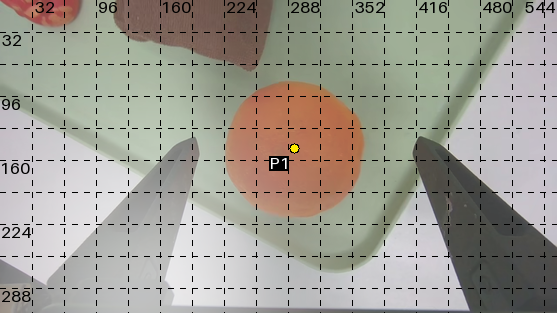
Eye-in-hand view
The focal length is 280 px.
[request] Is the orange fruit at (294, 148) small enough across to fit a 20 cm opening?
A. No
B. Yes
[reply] B
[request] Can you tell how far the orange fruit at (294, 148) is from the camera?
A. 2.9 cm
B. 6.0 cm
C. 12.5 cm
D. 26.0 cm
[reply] C
